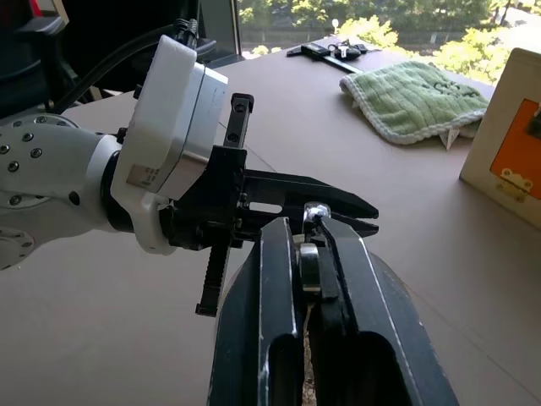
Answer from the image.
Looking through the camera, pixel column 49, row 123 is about 17.0 cm away.
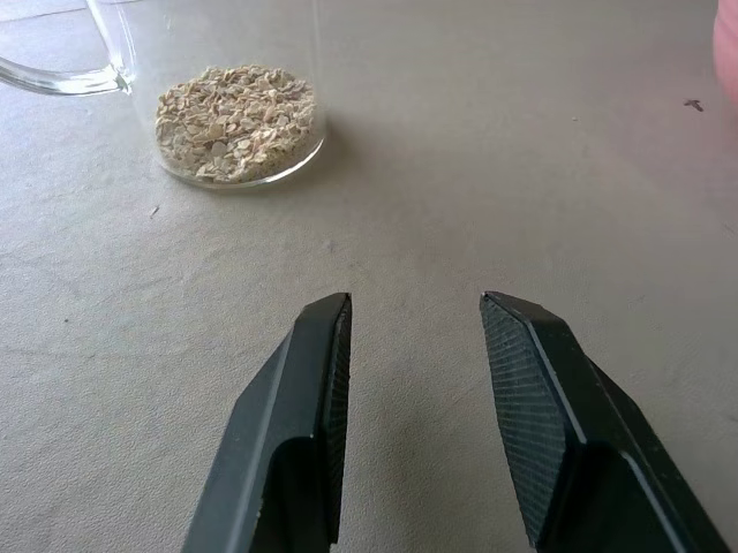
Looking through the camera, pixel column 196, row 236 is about 13.8 cm away.
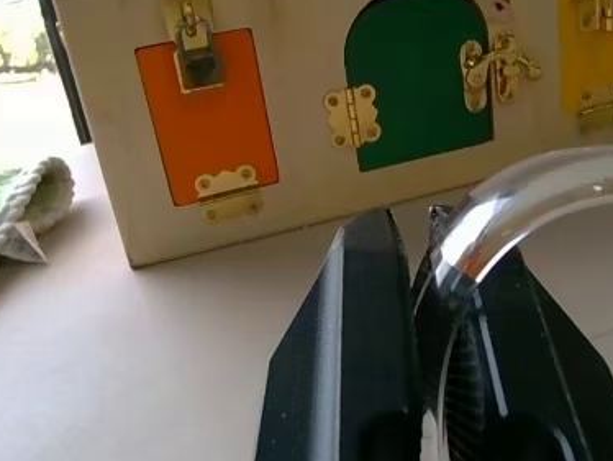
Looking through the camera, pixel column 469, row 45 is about 28.2 cm away.
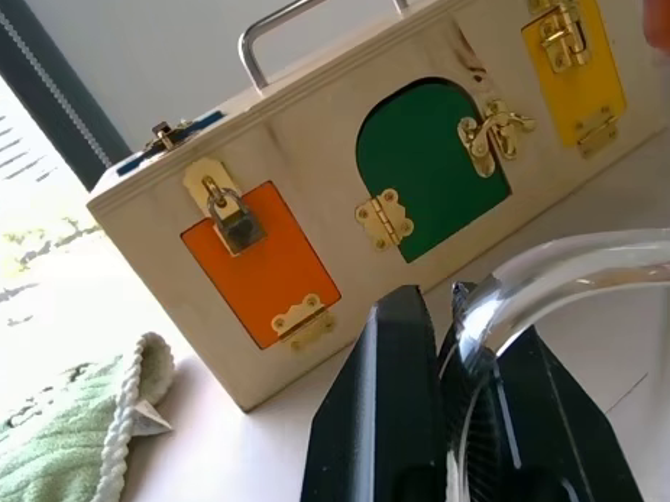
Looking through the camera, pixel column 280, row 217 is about 26.1 cm away.
